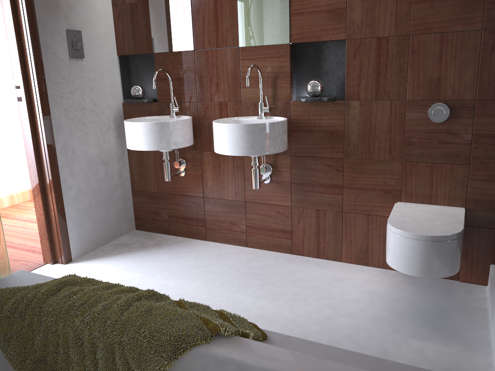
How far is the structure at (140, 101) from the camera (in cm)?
295.2
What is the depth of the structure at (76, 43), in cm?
261.6
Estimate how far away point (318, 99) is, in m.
2.395
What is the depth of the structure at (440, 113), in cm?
212.6
